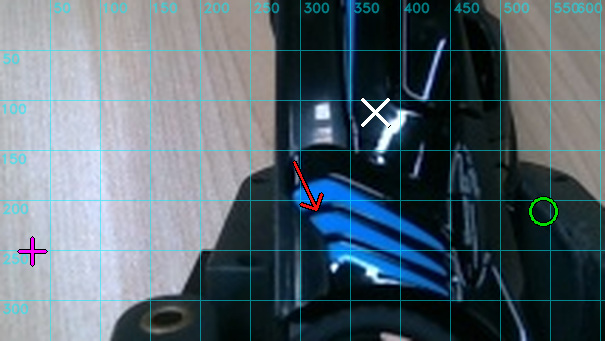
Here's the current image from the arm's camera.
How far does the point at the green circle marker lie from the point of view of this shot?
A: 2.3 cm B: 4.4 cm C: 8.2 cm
C
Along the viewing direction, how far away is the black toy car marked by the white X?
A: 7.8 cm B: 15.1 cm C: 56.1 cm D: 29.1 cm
A
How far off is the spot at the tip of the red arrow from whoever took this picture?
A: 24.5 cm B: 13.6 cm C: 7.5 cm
C
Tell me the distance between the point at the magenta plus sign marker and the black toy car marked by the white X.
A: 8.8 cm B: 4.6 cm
A
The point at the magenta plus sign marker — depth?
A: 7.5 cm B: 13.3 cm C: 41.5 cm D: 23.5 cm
B
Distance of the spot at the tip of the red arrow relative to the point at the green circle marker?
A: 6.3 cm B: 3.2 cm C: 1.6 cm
B
